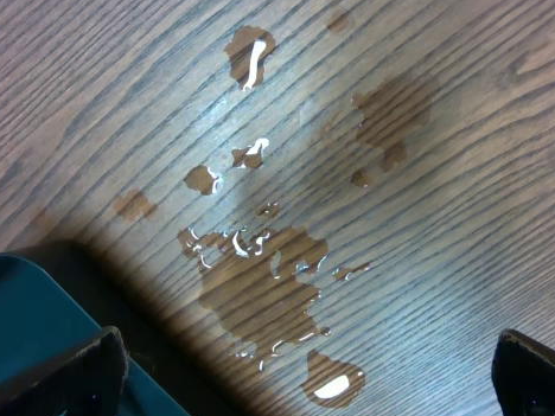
How far is the surface at (474, 403) from me, looking through this camera? (in mm) Use a full sentence. The scene depth at the surface at (474, 403) is 232 mm.
In this picture, how far from the camera is the surface at (321, 186)? (in mm) Use a full sentence. Looking through the camera, the surface at (321, 186) is about 209 mm away.
how far apart the surface at (17, 26) and the surface at (255, 235)
(in mm) Use a full sentence. The segment joining the surface at (17, 26) and the surface at (255, 235) has a length of 161 mm.
Tell me how far into the scene the surface at (529, 196) sits, measured from the camera. (in mm) Use a full sentence. The picture puts the surface at (529, 196) at a depth of 200 mm.
What distance separates the surface at (529, 196) from the surface at (321, 186)? (in mm) Use a full sentence. The straight-line distance between the surface at (529, 196) and the surface at (321, 186) is 115 mm.
Guess how far the surface at (407, 109) is from the lens. (in mm) Use a full sentence. Seen from the camera, the surface at (407, 109) lies at a depth of 196 mm.
Say the depth of the surface at (255, 235). (in mm) Use a full sentence. The surface at (255, 235) appears at a camera distance of 219 mm.
How far does the surface at (154, 384) lie from the point of view of this shot? (in mm) Use a full sentence. The camera is separated from the surface at (154, 384) by 198 mm.
